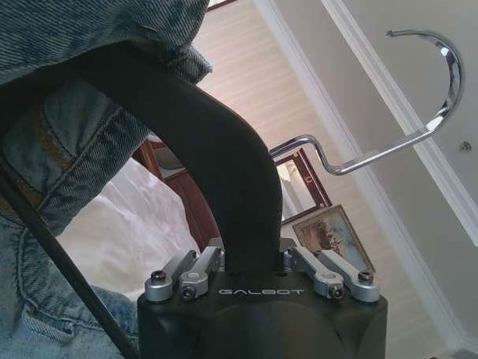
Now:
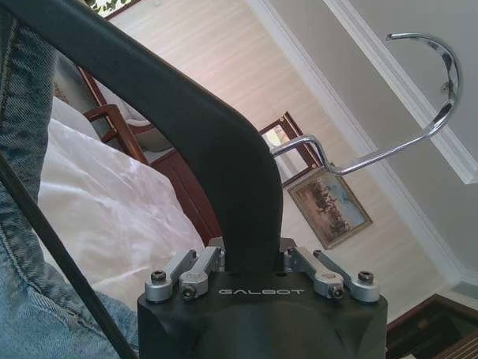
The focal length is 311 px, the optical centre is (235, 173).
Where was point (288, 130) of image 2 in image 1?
[301, 166]
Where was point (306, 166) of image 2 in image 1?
[313, 204]
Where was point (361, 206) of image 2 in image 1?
[365, 253]
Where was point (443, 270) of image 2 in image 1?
[444, 332]
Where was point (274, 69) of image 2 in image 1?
[294, 105]
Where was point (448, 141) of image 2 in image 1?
[461, 199]
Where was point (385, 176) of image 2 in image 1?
[393, 226]
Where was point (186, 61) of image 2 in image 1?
[210, 86]
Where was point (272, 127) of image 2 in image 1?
[285, 161]
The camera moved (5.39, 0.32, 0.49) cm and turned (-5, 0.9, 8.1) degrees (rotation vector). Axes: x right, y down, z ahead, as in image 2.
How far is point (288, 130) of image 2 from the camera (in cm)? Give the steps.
In image 1: (301, 166)
Lens distortion: small
Without the rotation = (301, 166) rotated by (5, -0.9, -8.1) degrees = (293, 130)
Parallax in x = 293 - 288 = 5 px, too small to triangulate
Depth ≈ 365.0 cm
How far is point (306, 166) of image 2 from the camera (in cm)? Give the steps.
In image 1: (313, 204)
Lens distortion: small
Without the rotation = (313, 204) rotated by (5, -0.9, -8.1) degrees = (309, 166)
Parallax in x = 309 - 306 = 3 px, too small to triangulate
Depth ≈ 360.0 cm
